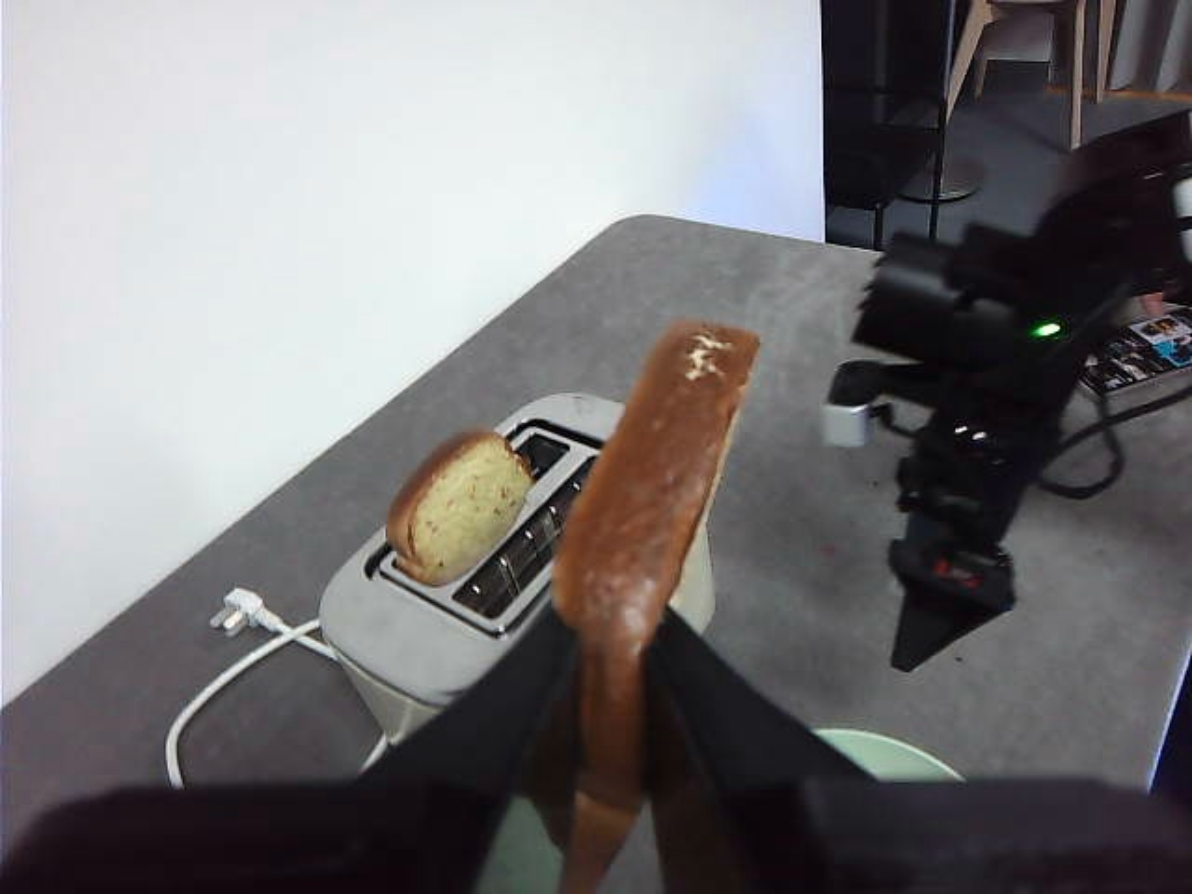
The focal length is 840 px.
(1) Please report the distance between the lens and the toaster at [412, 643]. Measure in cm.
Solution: 47 centimetres.
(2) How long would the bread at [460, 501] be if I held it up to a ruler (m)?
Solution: 0.10 metres.
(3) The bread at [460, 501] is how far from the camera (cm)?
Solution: 52 centimetres.
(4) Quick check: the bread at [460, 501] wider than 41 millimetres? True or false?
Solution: True.
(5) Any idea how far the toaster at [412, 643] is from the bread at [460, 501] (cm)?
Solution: 9 centimetres.
